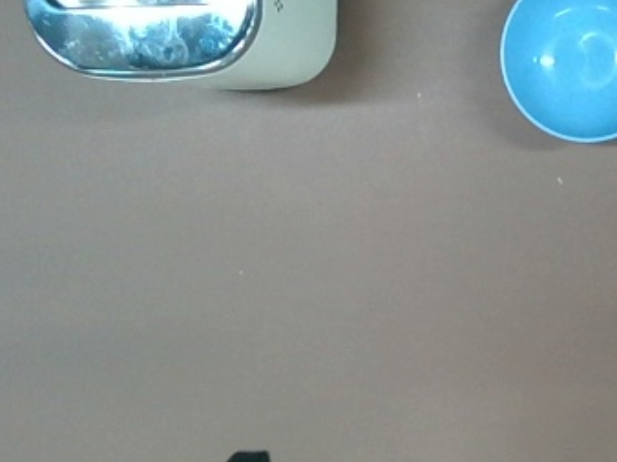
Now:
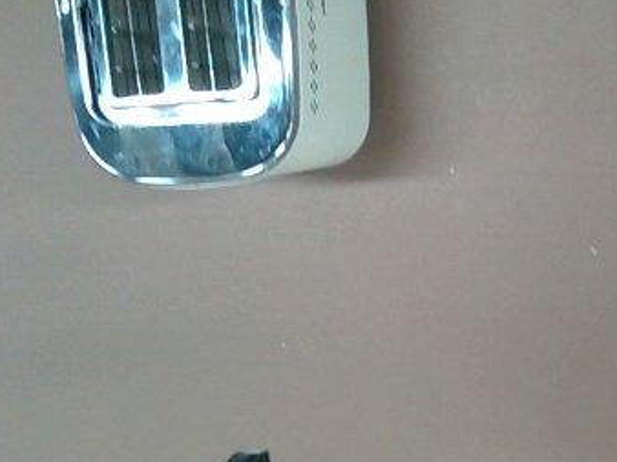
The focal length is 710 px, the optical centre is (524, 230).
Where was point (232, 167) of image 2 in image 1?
[189, 60]
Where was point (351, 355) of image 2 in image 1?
[311, 281]
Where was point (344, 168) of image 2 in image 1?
[309, 87]
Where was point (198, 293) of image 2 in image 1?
[154, 214]
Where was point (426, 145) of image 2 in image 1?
[394, 67]
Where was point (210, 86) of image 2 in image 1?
out of view
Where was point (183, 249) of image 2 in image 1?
[140, 168]
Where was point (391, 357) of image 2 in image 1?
[352, 284]
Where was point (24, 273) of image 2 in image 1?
out of view
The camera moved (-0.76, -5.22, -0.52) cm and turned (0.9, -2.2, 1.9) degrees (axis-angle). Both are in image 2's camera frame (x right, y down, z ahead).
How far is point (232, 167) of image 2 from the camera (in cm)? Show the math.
Same point in image 1: (189, 60)
Lens distortion: small
Corrected for the turn = (189, 60) rotated by (-0.9, 2.2, -1.9) degrees = (218, 85)
Shift in y = 85 - 167 = -82 px
Pixels from centre = 85 - 230 = -145 px
Depth = (focal length * move down - pixels from centre * move ahead) / shift = (710 * (-5.22) - (-145) * (-0.52)) / (-82) = (-3706.2 - 75.4) / (-82) = -3781.6 / (-82) = 46.1 cm
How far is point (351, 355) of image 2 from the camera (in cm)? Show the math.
Same point in image 1: (311, 281)
Lens distortion: small
Corrected for the turn = (311, 281) rotated by (-0.9, 2.2, -1.9) degrees = (342, 298)
Shift in y = 298 - 355 = -57 px
Pixels from centre = 298 - 230 = 68 px
Depth = (focal length * move down - pixels from centre * move ahead) / shift = (710 * (-5.22) - 68 * (-0.52)) / (-57) = (-3706.2 - (-35.36)) / (-57) = -3670.84 / (-57) = 64.4 cm
